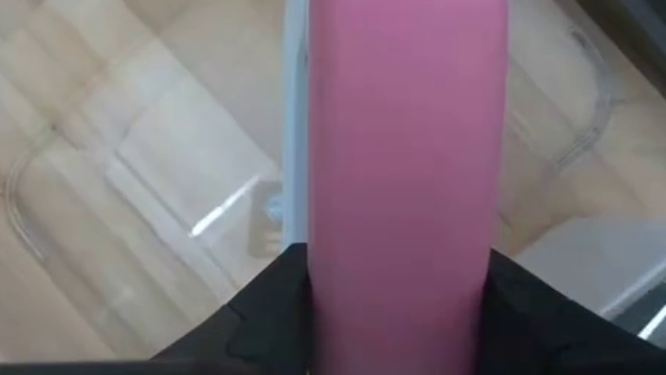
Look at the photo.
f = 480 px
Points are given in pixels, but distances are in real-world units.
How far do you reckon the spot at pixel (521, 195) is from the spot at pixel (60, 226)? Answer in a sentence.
distance from the spot at pixel (521, 195) to the spot at pixel (60, 226) is roughly 19.0 cm
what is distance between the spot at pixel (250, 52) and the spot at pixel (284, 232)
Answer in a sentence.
As the crow flies, the spot at pixel (250, 52) to the spot at pixel (284, 232) is 7.4 cm.
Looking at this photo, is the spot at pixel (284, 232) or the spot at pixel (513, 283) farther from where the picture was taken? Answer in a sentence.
Of the spot at pixel (284, 232) and the spot at pixel (513, 283), the more distant from the viewpoint is the spot at pixel (284, 232).
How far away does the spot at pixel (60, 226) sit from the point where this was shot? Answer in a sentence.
The spot at pixel (60, 226) appears at a camera distance of 20.2 cm.
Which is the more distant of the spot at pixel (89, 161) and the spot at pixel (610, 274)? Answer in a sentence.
Between the spot at pixel (610, 274) and the spot at pixel (89, 161), the one that lies farther from the camera is the spot at pixel (89, 161).
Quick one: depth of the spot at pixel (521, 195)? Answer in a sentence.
In camera coordinates, the spot at pixel (521, 195) has a depth of 19.0 cm.
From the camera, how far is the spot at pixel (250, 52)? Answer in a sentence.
The distance between the lens and the spot at pixel (250, 52) is 19.3 cm.
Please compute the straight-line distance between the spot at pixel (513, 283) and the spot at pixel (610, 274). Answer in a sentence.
The Euclidean distance from the spot at pixel (513, 283) to the spot at pixel (610, 274) measures 7.8 cm.
